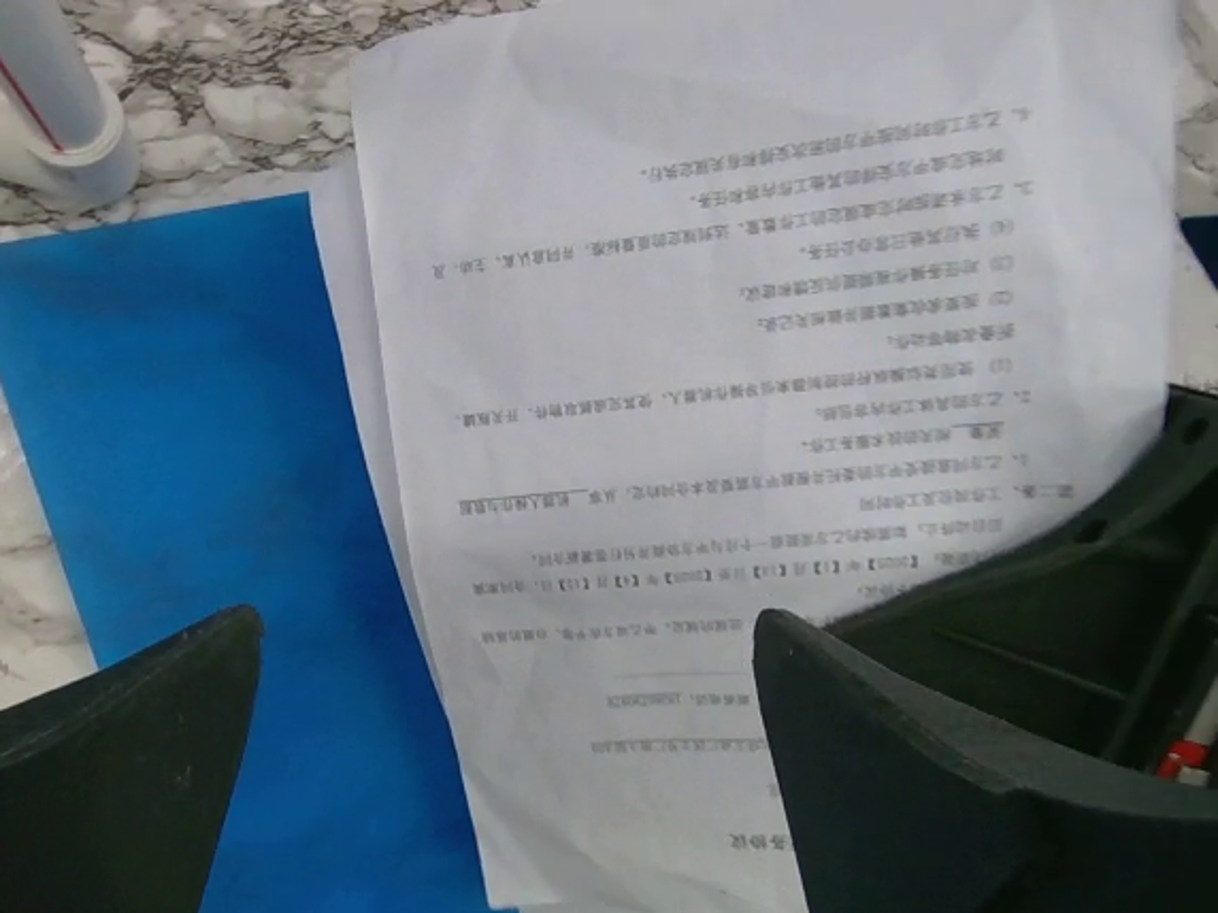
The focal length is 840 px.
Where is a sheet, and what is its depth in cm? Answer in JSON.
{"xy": [803, 345], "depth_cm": 24.0}
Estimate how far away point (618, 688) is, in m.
0.276
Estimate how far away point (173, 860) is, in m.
0.113
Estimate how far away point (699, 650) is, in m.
0.266
